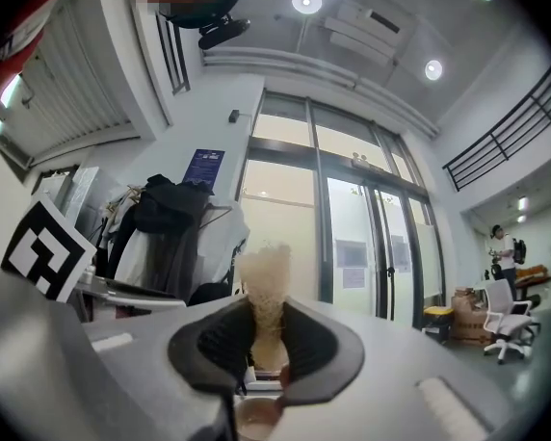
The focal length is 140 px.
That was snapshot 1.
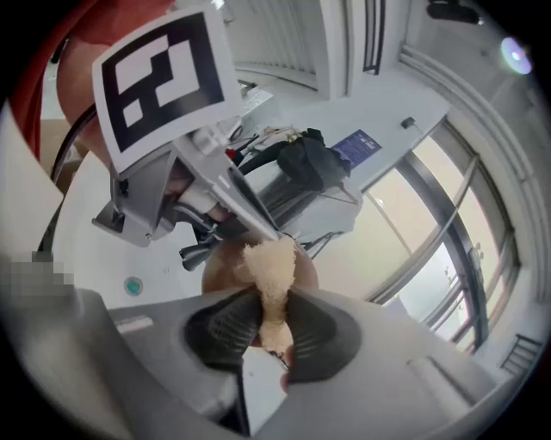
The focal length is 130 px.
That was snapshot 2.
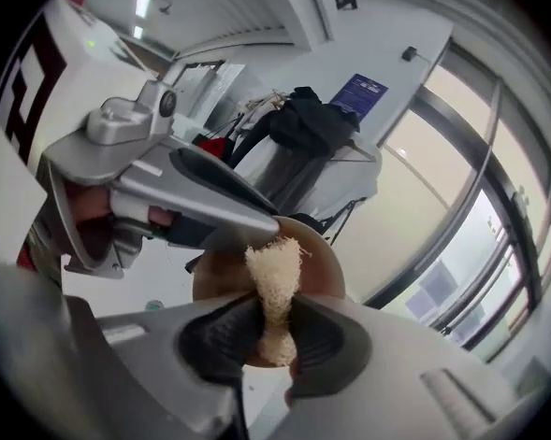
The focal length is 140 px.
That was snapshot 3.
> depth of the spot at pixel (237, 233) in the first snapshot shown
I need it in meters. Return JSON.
{"value_m": 0.79}
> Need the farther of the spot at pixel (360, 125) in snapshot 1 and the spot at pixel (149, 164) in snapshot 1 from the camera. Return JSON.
{"value": "spot at pixel (360, 125) in snapshot 1"}
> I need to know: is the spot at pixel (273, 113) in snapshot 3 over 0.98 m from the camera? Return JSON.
{"value": false}
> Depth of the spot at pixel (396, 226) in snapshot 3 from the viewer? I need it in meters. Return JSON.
{"value_m": 0.98}
